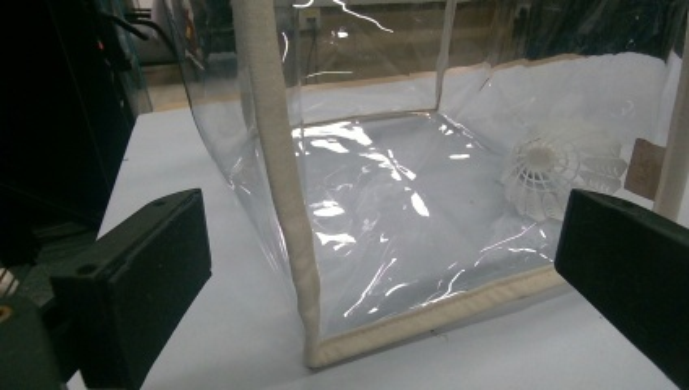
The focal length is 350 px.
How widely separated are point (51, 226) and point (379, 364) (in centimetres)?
161.8

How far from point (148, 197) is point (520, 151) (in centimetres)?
30.2

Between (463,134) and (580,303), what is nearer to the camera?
(580,303)

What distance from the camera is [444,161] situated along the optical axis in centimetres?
29.5

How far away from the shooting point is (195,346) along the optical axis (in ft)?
0.489

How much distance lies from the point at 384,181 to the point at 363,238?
6.9 cm

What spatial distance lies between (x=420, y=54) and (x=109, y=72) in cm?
123.6

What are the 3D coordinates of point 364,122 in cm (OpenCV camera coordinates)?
(2.1, -7.5, 36.3)

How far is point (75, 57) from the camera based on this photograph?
3.706 ft

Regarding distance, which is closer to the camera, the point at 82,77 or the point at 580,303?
the point at 580,303

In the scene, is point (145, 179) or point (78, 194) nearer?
point (145, 179)

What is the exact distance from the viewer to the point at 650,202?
0.200 metres

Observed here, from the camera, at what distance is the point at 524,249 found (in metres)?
0.204

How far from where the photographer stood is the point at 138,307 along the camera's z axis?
0.206 ft

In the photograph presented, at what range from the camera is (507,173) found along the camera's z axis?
27.8 cm

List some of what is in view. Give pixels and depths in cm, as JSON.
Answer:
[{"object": "shuttlecock", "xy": [559, 166], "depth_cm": 28.9}]

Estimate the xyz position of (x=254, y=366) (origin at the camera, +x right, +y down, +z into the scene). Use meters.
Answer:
(-0.036, 0.068, 0.141)

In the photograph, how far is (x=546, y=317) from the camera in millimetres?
158
